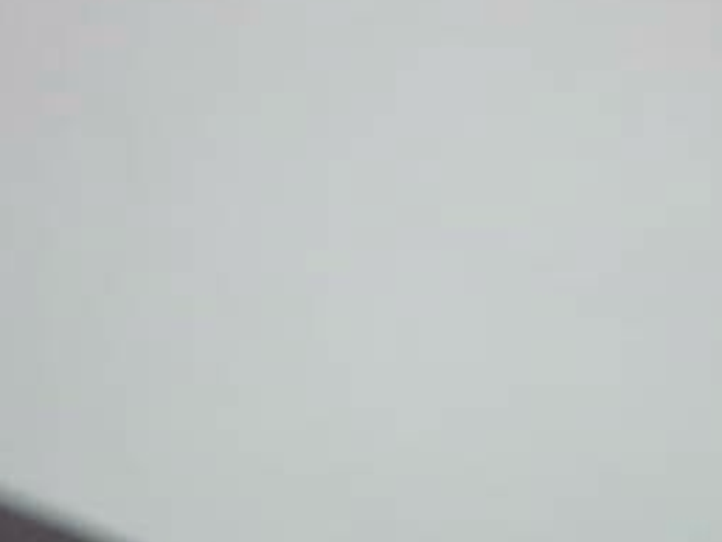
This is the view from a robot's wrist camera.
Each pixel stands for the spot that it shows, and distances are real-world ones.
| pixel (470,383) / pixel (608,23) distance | 22.5 centimeters |
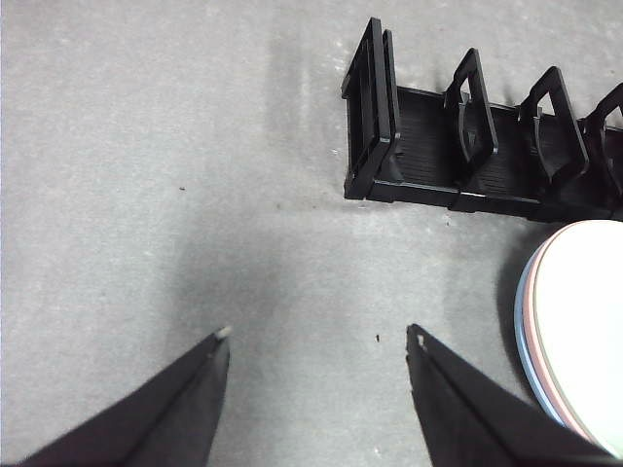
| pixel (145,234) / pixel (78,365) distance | 9.2 centimeters |
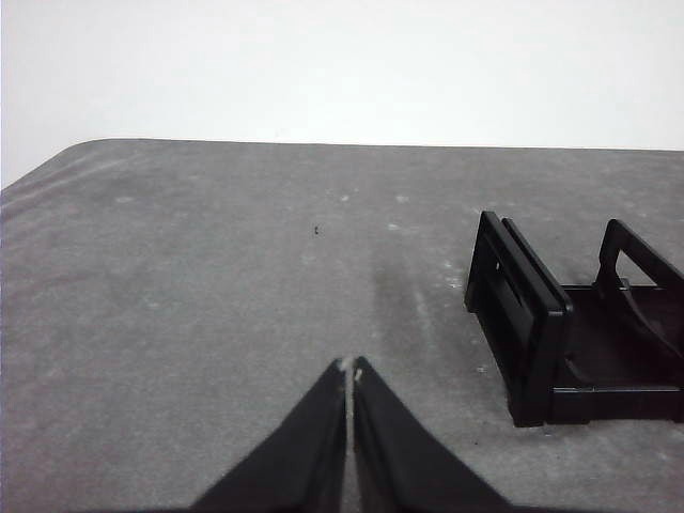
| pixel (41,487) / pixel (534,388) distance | 25.2 centimeters |
